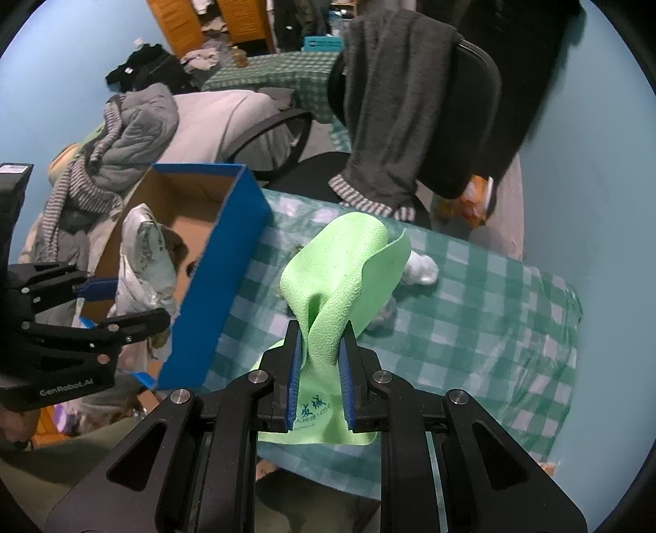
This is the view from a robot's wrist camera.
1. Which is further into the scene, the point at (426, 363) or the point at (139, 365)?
The point at (426, 363)
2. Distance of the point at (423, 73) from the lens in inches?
About 14.4 inches
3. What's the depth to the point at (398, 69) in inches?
About 15.8 inches
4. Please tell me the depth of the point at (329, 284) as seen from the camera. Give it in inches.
About 4.9 inches
